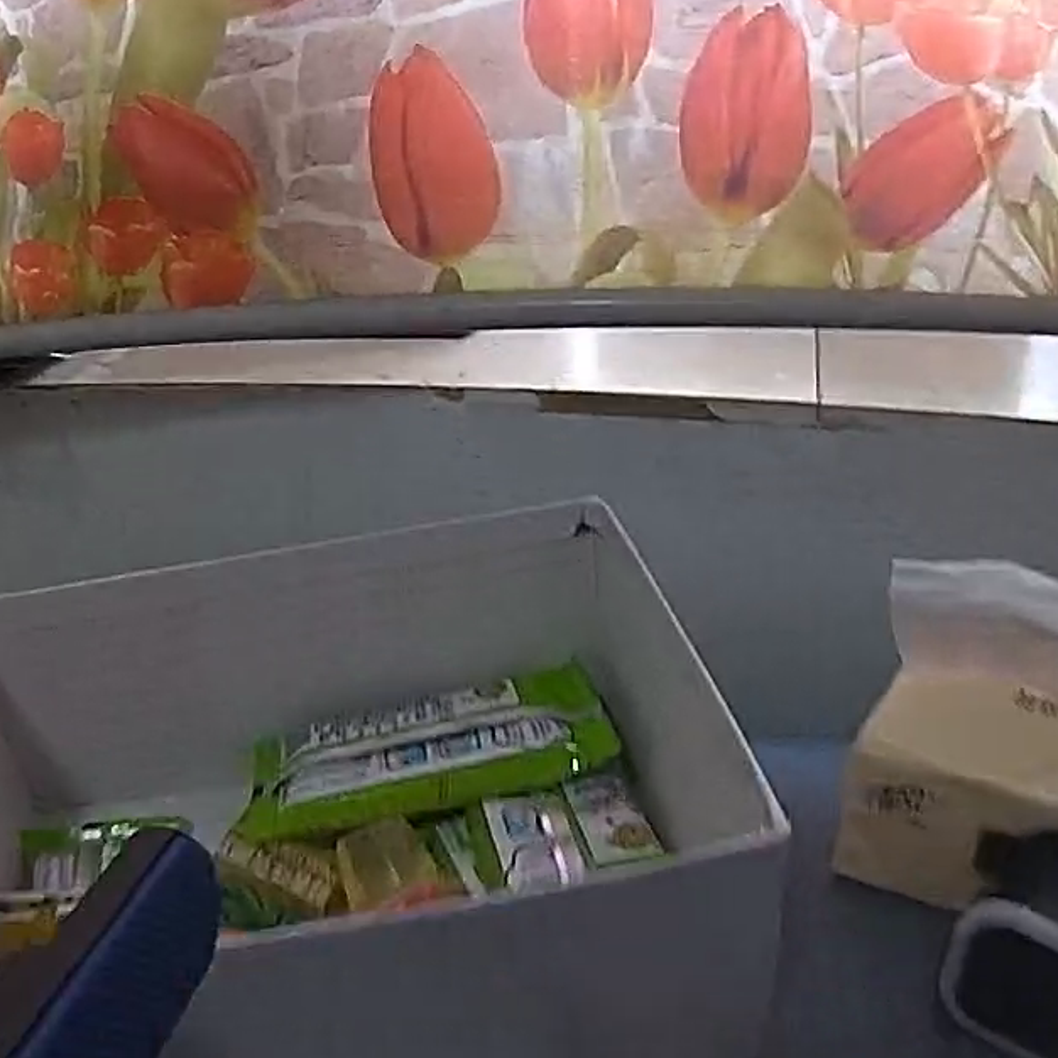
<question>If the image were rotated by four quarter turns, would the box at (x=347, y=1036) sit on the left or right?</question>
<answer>Left</answer>
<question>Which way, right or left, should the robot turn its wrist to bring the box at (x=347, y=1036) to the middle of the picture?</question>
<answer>Left</answer>
